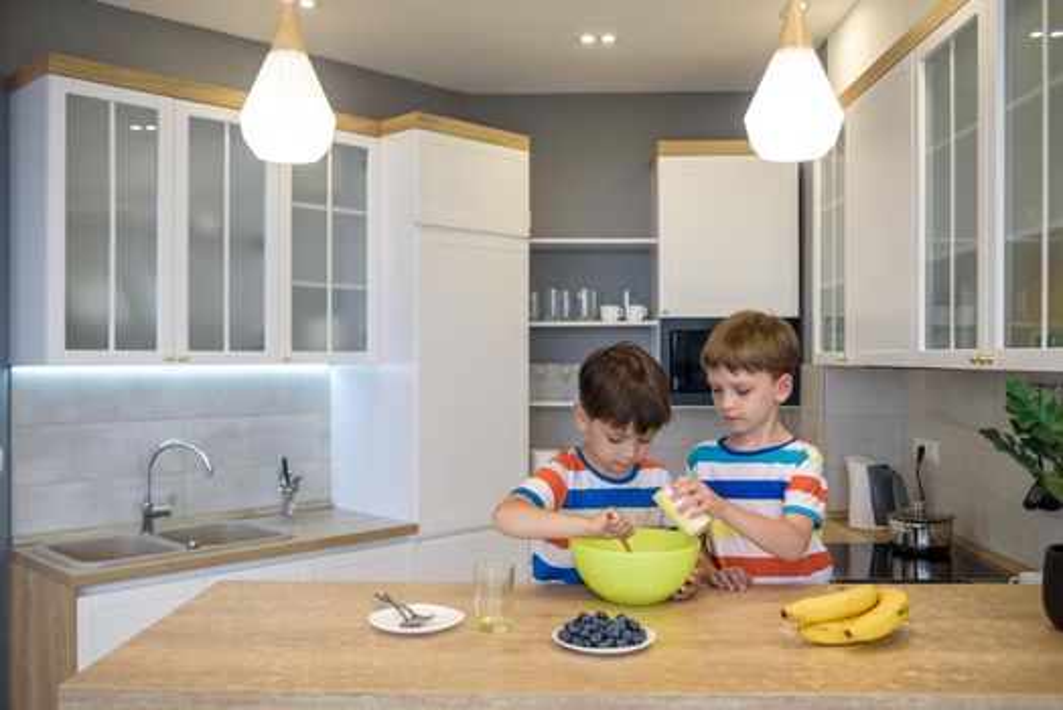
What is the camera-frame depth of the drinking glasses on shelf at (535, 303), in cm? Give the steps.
Opposite edges: (534, 289), (535, 320)
Real size across the view ≈ 13.7 cm
Size in the image = √((535 - 534)² + (320 - 289)²) = 31 px
Focal length ≈ 960 px
Depth = focal length × real size / size in the image = 960 × 13.7 / 31 = 424.3 cm
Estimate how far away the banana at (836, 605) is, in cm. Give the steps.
Opposite edges: (781, 615), (880, 594)
Real size across the view ≈ 14.5 cm
Size in the image = √((880 - 781)² + (615 - 594)²) = 101 px
Depth = focal length × real size / size in the image = 960 × 14.5 / 101 = 137.8 cm
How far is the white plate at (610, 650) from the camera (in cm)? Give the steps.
Opposite edges: (551, 639), (657, 638)
Real size across the view ≈ 14.4 cm
Size in the image = √((657 - 551)² + (639 - 638)²) = 106 px
Depth = focal length × real size / size in the image = 960 × 14.4 / 106 = 130.4 cm
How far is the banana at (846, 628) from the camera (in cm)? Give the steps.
Opposite edges: (797, 633), (906, 619)
Real size across the view ≈ 15.4 cm
Size in the image = √((906 - 797)² + (633 - 619)²) = 110 px
Depth = focal length × real size / size in the image = 960 × 15.4 / 110 = 134.4 cm
